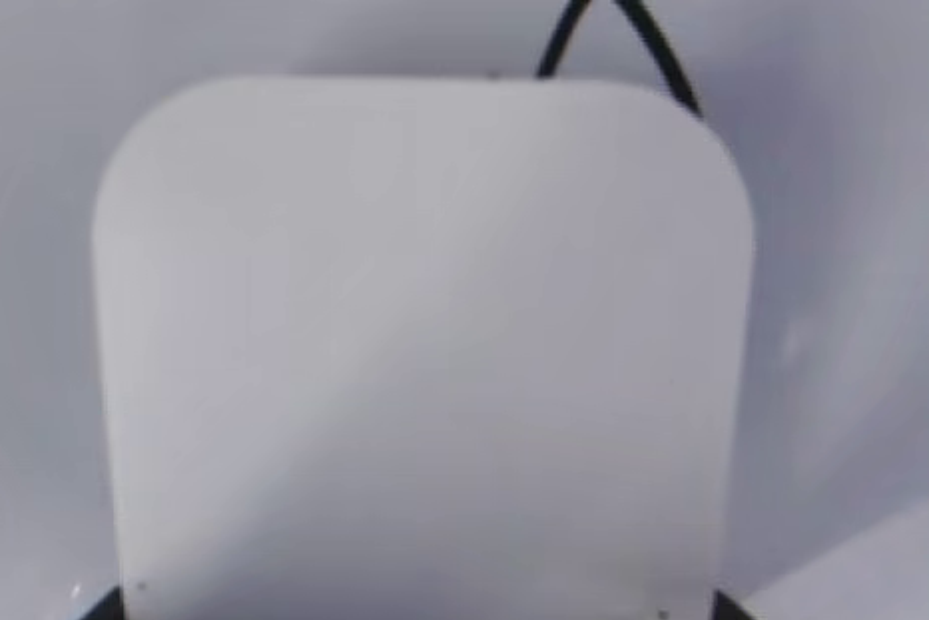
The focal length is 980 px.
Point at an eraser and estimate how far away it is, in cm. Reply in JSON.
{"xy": [417, 459], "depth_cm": 9.7}
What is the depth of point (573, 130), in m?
0.088
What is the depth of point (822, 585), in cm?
13.5
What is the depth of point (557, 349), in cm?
9.3
